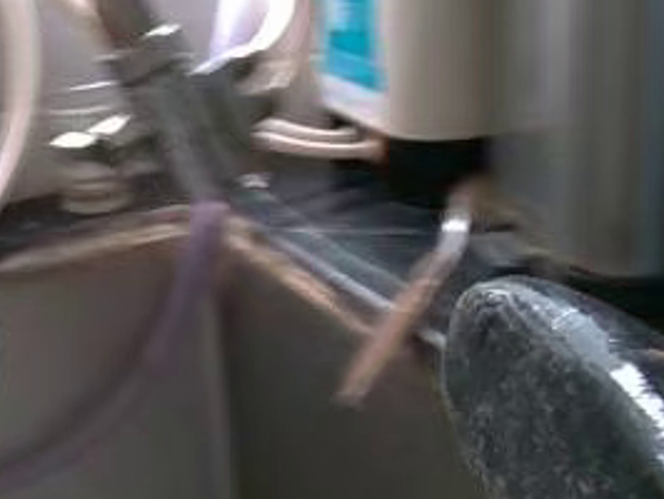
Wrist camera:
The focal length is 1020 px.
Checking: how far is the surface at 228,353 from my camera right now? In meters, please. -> It's roughly 0.454 meters from the lens.
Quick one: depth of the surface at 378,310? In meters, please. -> About 0.340 meters from the camera.
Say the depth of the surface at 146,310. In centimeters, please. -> It's about 45.4 centimeters away.
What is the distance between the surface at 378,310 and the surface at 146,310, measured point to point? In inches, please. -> Looks like 6.0 inches.
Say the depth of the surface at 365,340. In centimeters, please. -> About 33.7 centimeters from the camera.
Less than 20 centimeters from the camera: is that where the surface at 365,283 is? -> No
